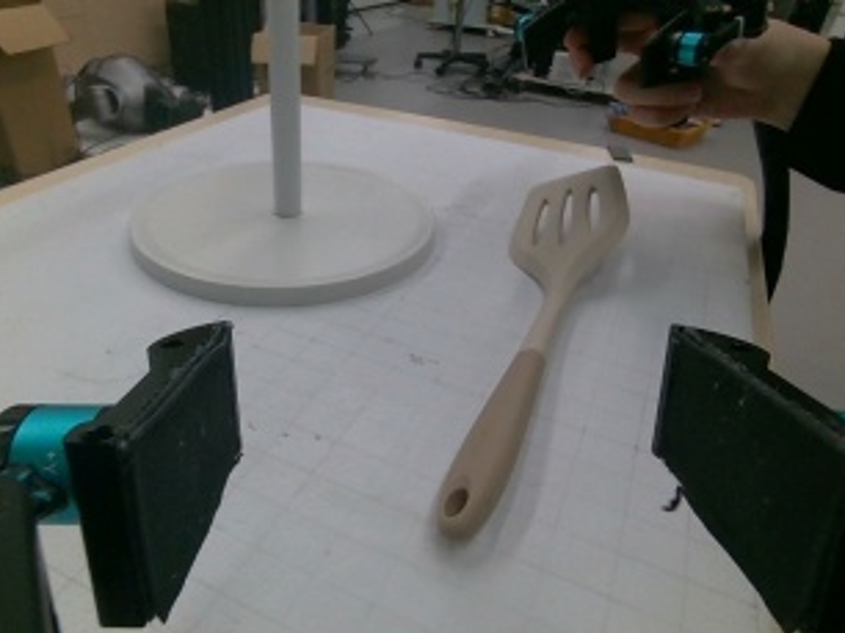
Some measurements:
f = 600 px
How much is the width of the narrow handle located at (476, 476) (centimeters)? 2.0 cm.
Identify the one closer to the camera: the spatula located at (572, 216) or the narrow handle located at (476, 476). The narrow handle.
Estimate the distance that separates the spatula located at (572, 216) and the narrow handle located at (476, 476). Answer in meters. 0.235 m.
